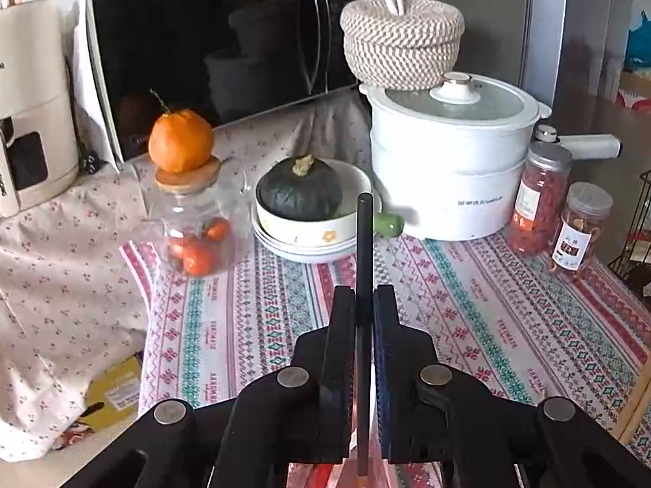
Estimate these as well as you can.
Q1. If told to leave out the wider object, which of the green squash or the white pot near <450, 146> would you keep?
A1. the green squash

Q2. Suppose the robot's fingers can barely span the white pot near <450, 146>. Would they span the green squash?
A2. yes

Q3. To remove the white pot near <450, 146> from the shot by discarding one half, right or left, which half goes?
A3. right

